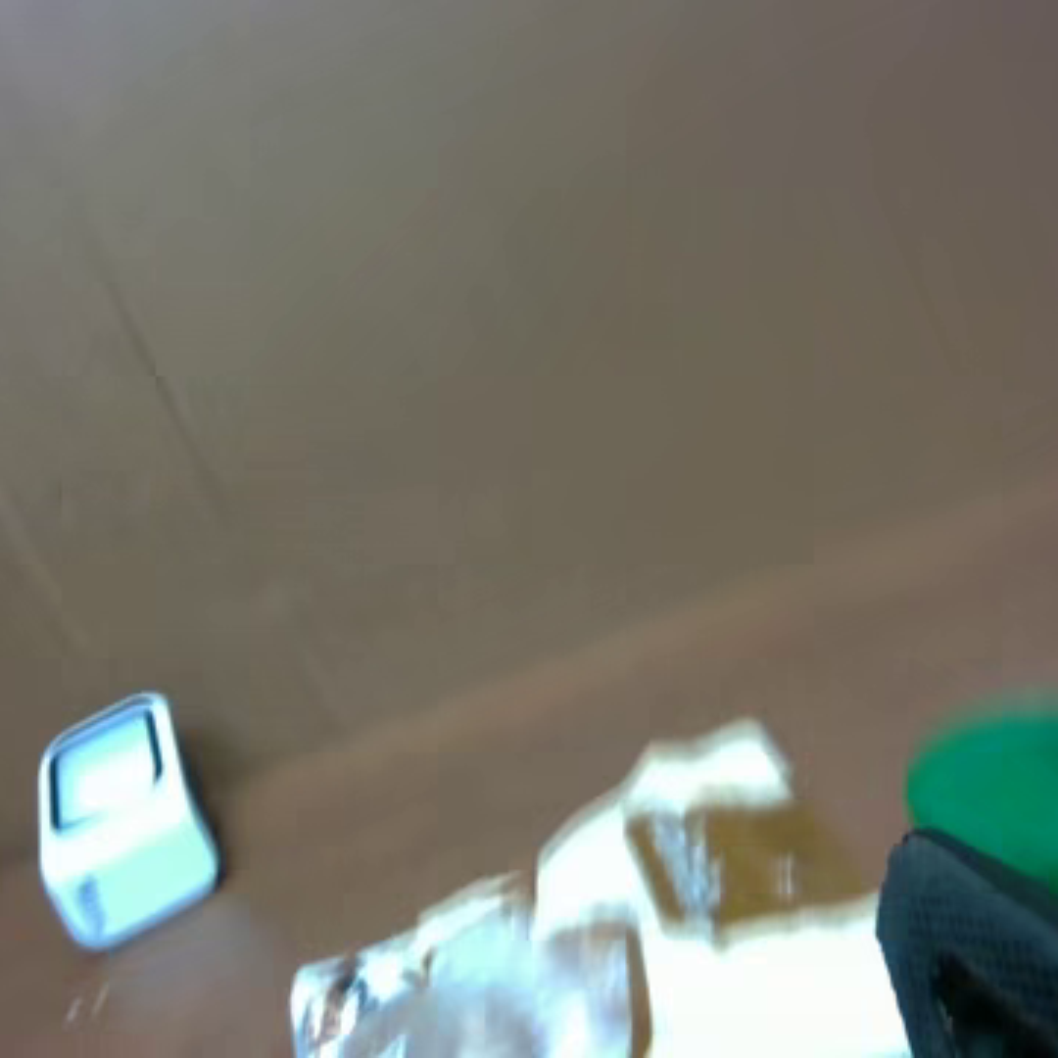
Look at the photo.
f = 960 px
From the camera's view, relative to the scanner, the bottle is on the right.
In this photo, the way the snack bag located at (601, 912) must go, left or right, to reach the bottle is right.
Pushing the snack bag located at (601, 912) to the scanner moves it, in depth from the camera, farther
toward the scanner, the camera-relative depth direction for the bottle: farther
